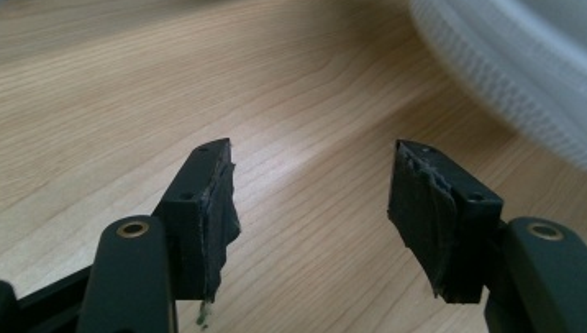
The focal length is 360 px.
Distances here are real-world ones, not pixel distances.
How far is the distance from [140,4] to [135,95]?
0.205 ft

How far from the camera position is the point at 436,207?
0.081 metres

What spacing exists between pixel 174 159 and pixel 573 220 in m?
0.234

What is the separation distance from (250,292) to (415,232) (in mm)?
81

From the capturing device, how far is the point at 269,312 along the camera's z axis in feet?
0.474

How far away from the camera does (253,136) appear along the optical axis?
0.583 ft

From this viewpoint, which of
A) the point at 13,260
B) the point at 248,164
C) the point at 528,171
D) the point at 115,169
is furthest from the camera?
the point at 528,171

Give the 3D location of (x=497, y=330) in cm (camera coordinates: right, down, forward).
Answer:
(4.0, 3.2, 7.1)

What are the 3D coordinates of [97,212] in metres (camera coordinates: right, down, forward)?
(-0.079, 0.019, 0.140)

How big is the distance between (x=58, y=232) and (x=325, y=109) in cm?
14.0

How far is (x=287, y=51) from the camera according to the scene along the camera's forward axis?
0.211m

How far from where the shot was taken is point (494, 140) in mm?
232

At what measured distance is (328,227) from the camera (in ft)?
0.556

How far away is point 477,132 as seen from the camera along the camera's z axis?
230mm

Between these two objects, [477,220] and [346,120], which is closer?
[477,220]

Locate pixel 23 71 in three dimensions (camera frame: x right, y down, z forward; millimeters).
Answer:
(-123, -44, 155)

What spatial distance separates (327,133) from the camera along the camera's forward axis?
7.60 inches

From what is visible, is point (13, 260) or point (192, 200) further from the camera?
point (13, 260)

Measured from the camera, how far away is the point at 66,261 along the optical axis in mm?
129

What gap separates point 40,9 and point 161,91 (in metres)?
0.075

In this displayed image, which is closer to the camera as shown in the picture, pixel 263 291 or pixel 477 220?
pixel 477 220

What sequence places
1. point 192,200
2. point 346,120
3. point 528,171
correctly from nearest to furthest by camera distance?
point 192,200
point 346,120
point 528,171

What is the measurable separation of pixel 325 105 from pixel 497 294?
0.144m
